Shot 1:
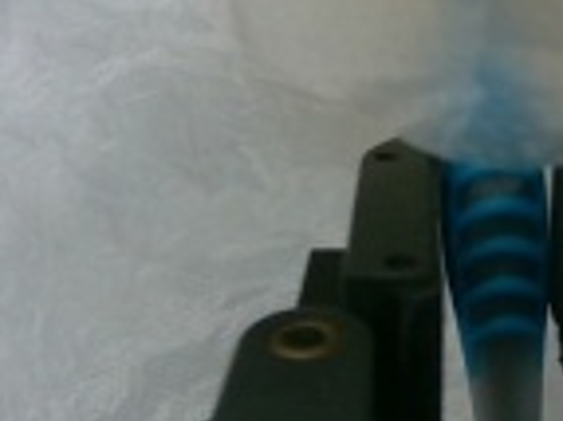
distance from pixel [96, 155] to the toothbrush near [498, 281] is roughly 0.12 metres
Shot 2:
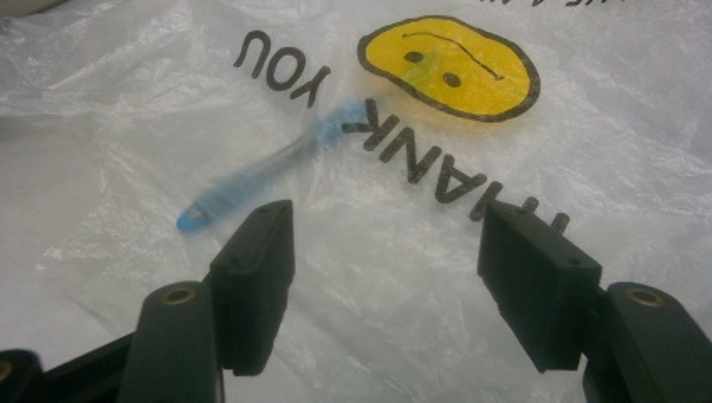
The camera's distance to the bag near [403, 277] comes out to 0.17 metres.
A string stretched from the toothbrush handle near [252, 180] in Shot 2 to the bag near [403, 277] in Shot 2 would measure 0.09 metres.
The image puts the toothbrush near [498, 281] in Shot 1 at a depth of 0.09 metres.
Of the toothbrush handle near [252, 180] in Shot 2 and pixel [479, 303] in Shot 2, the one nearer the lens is pixel [479, 303] in Shot 2.
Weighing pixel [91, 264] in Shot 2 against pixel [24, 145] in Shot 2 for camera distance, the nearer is pixel [91, 264] in Shot 2.
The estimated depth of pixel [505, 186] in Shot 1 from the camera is 0.09 metres.
